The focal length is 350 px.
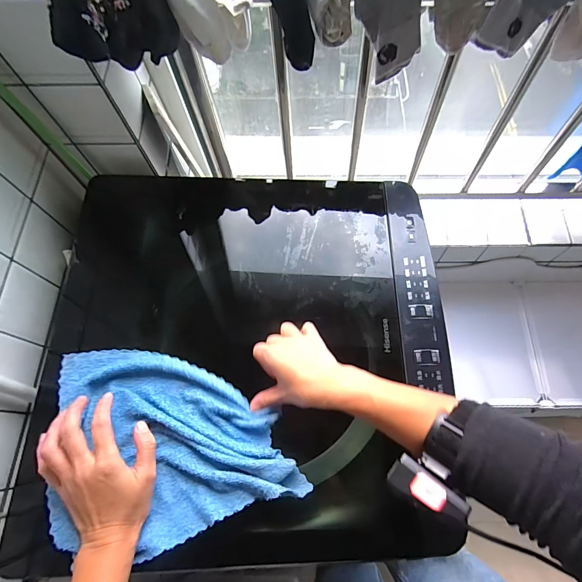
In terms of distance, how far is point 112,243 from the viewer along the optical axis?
0.705 meters

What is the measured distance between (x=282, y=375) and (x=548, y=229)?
2.605 feet

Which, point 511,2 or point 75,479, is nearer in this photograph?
point 75,479

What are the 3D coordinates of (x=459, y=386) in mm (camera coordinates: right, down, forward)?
(477, 270, 937)

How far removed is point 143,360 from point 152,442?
10.8cm

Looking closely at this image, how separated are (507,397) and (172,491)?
2.790ft

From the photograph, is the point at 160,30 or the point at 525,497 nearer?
the point at 525,497

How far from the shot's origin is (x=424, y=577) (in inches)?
27.68

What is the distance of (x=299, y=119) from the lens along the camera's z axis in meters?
0.728

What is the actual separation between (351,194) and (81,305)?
584 millimetres

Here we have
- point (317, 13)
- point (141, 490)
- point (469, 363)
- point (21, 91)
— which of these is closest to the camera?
point (141, 490)

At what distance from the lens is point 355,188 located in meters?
0.781

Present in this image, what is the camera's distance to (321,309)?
0.498 metres

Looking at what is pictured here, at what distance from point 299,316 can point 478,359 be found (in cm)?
68.4

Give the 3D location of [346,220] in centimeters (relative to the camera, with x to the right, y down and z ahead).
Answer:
(9.0, -11.0, 55.5)

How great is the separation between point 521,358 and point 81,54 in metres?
1.055

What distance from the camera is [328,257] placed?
53.3 cm

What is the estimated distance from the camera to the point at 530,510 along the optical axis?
0.249 m

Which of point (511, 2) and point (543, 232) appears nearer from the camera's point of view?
point (511, 2)

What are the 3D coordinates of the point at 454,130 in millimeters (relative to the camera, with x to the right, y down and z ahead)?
(376, -362, 792)

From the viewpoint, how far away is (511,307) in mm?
906

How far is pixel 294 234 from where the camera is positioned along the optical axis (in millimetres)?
546

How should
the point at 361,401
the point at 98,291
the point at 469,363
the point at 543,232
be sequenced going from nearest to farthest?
the point at 361,401
the point at 98,291
the point at 543,232
the point at 469,363
